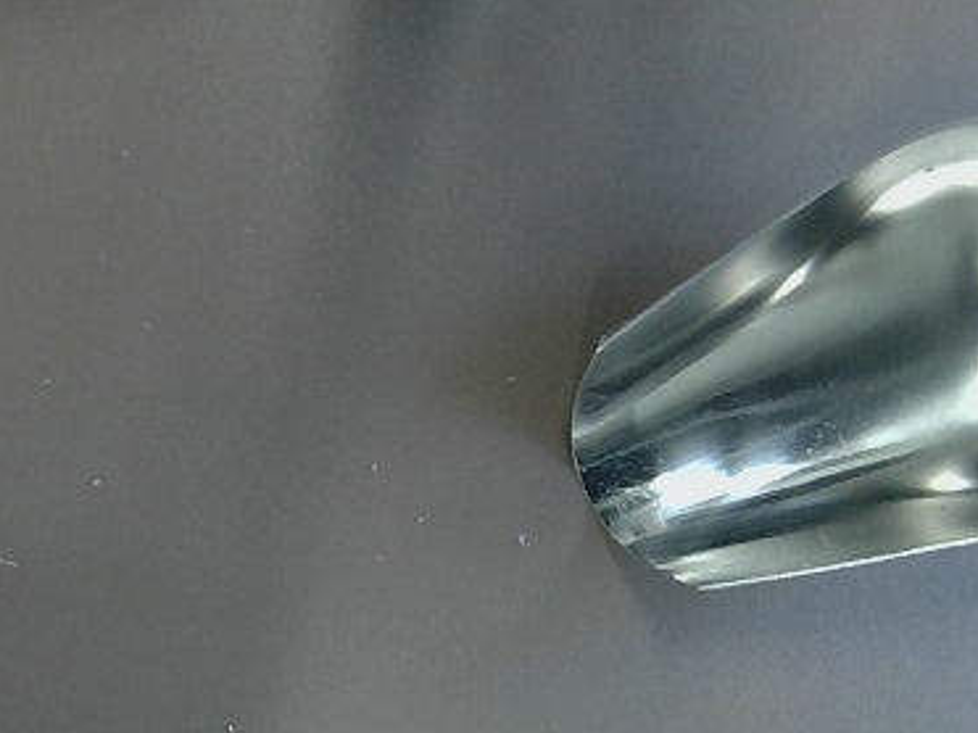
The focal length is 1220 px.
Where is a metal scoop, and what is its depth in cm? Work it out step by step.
Position in the image: (887, 367)
Endpoints: (845, 180), (916, 553)
Apparent span = sqrt((916 - 845)^2 + (553 - 180)^2) = 380 px
Actual span ≈ 9.5 cm
Depth = focal length * actual span / apparent span = 1220 * 9.5 / 380 = 30.5 cm
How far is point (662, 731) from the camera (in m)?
0.325
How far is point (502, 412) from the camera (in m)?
0.327
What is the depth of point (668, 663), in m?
0.325
